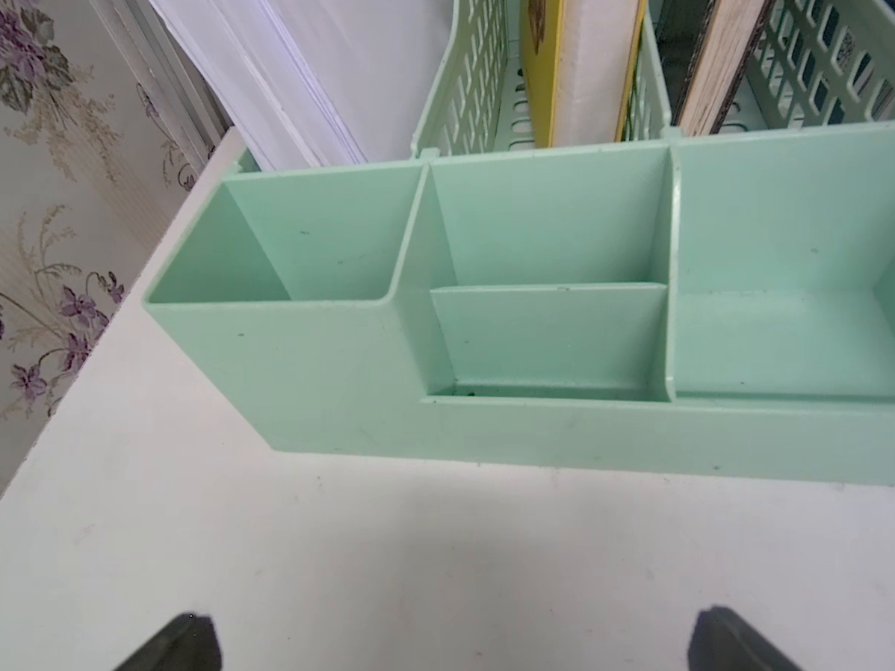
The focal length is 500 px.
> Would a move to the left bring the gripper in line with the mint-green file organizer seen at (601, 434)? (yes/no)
No.
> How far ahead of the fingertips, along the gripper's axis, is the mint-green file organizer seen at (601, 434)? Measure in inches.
Around 3.0 inches to go.
